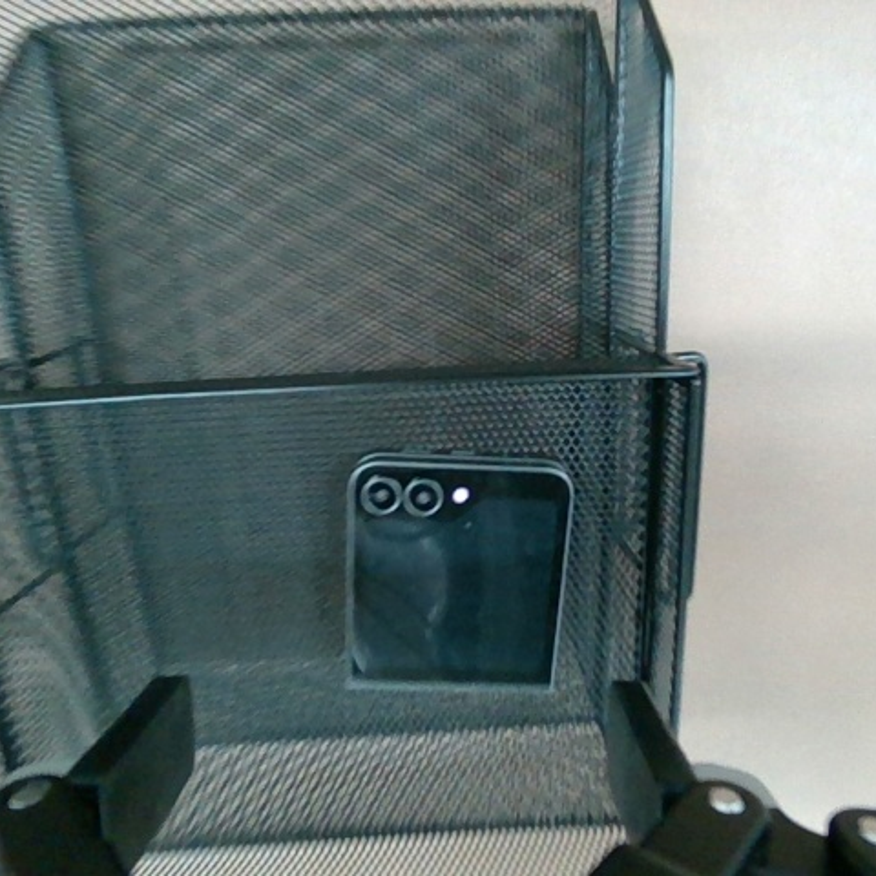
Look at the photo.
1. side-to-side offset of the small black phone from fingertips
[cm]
Right 1.2 cm.
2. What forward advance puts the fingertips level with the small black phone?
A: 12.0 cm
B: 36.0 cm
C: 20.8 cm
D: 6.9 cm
D: 6.9 cm
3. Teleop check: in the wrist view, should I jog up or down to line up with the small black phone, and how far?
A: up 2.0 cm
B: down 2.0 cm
A: up 2.0 cm
